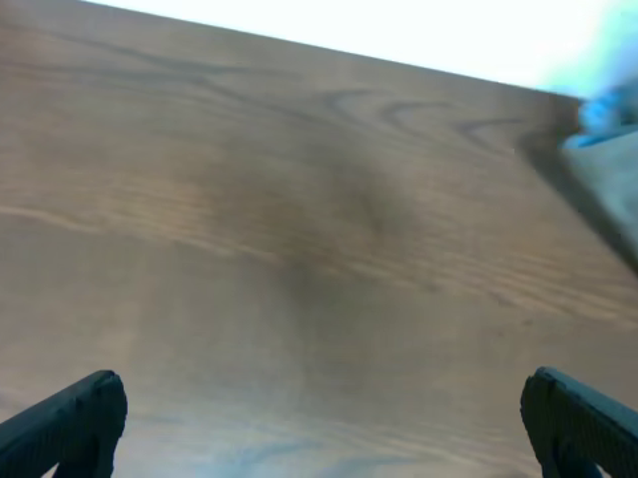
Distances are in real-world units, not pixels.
The estimated distance from point column 299, row 159 to point column 281, row 167 is 2.7cm.
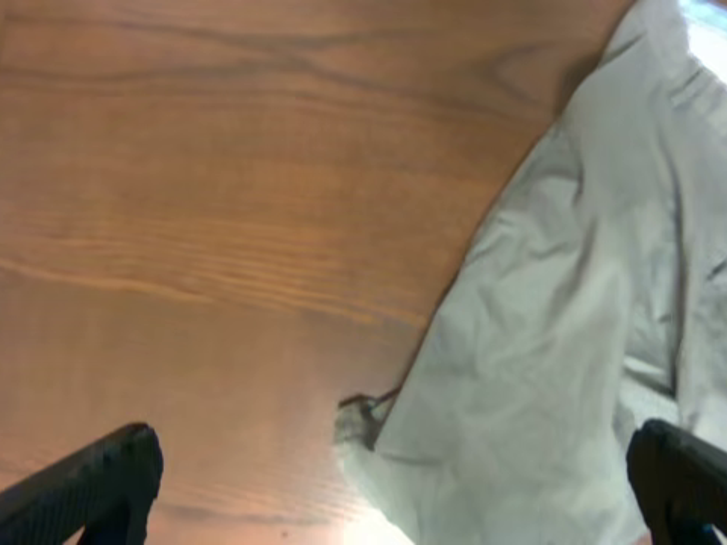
The estimated distance from point column 358, row 401 to point column 680, row 64 is 43.3cm.
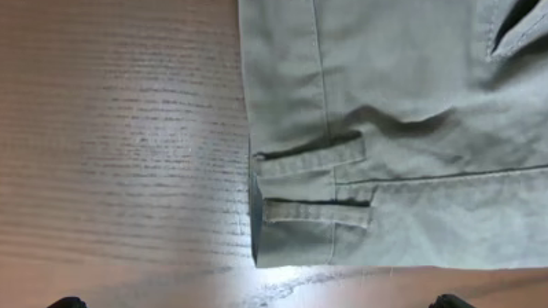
The estimated distance from point column 87, row 274 to point column 344, row 50 is 19.5cm.
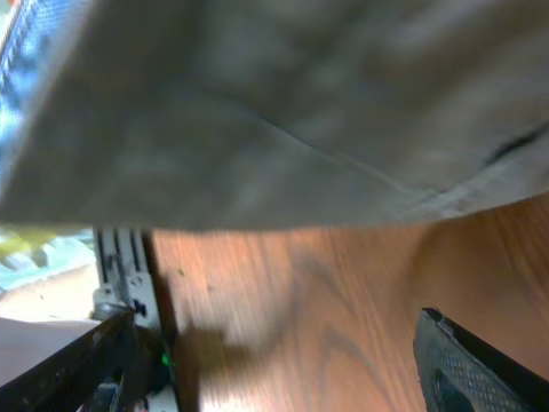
The estimated distance from point column 95, row 380 to point column 408, row 239 is 41.1cm.
